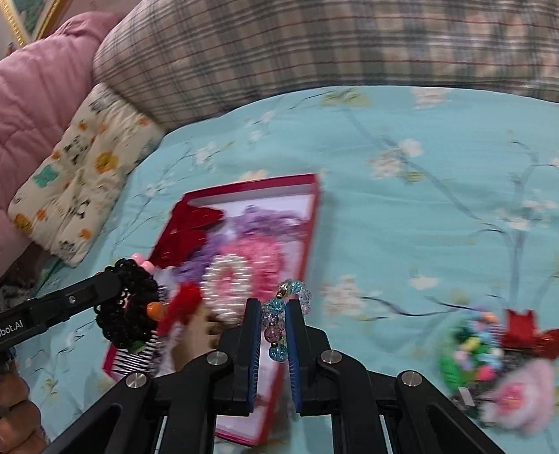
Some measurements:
Operator: Between the spot at pixel [267, 159] and the spot at pixel [378, 241], what's closest to the camera?
Robot: The spot at pixel [378, 241] is closest.
Operator: Between the spot at pixel [251, 167] and the spot at pixel [119, 216], what's closest to the camera?
Robot: The spot at pixel [251, 167] is closest.
Operator: Where along the depth axis is the spot at pixel [237, 204], counting from the camera in centimetres?
Robot: 36.7 centimetres, roughly.
Operator: From this vantage point, how far off is the spot at pixel [300, 189] in centimetres?
Robot: Roughly 32.8 centimetres from the viewpoint.
Operator: What distance separates the spot at pixel [97, 338] from the camera in centimetres?
Robot: It's roughly 29.4 centimetres from the lens.
Operator: Let me check the distance from the spot at pixel [251, 167] to the spot at pixel [267, 159]. (Unit: centimetres)
Robot: 2.7 centimetres or so.
Operator: Please estimate how far the spot at pixel [237, 204] lies from the spot at pixel [300, 189]. (Unit: centimetres)
Robot: approx 9.5 centimetres
